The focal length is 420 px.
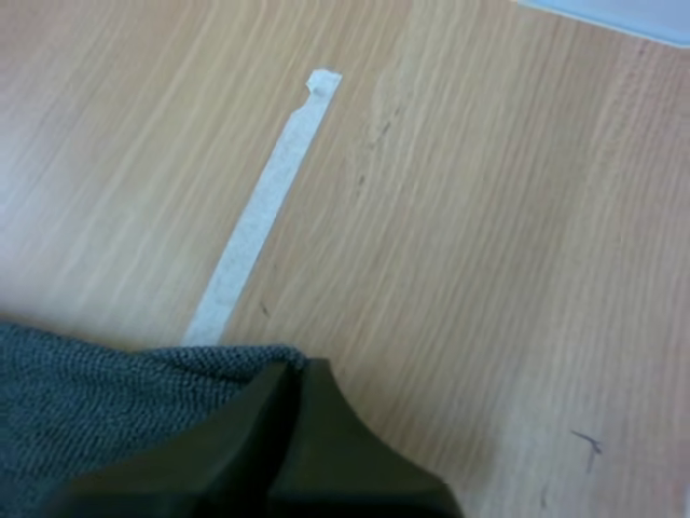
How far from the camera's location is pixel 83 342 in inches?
5.13

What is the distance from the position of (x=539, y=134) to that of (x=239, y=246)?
0.386ft

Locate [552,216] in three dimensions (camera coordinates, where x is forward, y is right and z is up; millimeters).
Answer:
(147, 72, 16)

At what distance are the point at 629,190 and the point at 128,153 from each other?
186mm

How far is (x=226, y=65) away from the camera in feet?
0.55

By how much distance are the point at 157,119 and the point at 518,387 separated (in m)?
0.16

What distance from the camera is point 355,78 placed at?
16.2cm

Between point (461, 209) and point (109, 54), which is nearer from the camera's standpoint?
point (461, 209)

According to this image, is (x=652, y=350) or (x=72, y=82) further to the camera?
(x=72, y=82)

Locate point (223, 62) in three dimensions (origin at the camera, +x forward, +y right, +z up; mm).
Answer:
(167, -51, 81)

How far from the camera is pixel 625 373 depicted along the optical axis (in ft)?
0.44

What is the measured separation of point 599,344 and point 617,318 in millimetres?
11

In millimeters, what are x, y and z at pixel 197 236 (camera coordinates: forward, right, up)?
(150, -55, 9)

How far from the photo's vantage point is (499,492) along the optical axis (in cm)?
12.8

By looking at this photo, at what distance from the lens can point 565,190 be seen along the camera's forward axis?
5.86 inches

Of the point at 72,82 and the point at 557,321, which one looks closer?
the point at 557,321

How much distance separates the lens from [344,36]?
0.548 feet

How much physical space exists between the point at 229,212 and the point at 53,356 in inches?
2.82

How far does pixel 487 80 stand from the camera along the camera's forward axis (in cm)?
16.0

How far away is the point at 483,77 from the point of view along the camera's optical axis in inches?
6.31

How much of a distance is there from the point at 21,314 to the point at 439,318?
147mm
